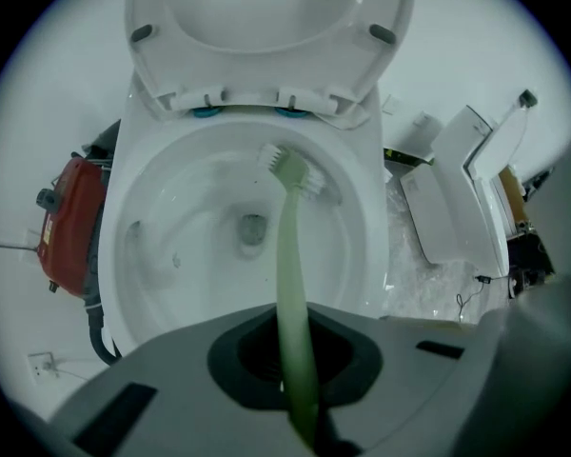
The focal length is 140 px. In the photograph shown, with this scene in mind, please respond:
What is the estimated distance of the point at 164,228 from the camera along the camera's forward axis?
0.653 feet

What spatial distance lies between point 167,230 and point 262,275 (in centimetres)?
19.0

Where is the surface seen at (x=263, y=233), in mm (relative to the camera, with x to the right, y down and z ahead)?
(-57, 13, 359)

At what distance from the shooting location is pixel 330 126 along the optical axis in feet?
0.65

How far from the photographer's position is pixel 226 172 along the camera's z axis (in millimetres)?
250

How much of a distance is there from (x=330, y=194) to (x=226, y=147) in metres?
0.20

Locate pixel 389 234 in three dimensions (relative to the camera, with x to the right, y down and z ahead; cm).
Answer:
(52.0, 2.8, 62.2)

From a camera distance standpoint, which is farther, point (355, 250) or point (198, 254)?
point (198, 254)

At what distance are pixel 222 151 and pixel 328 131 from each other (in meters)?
0.18

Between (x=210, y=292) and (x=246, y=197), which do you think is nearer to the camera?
(x=210, y=292)

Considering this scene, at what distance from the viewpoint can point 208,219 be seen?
273 mm

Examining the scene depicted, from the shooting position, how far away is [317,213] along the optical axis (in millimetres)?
240

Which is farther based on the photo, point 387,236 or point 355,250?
point 355,250

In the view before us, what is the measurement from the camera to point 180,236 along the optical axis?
0.22 metres

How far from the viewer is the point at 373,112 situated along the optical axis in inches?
6.43

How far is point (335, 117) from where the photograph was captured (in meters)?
0.19

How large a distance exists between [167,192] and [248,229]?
20.3 centimetres

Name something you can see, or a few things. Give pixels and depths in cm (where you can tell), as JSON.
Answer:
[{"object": "bowl", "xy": [163, 239], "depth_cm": 19.5}, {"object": "toilet brush", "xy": [291, 275]}]
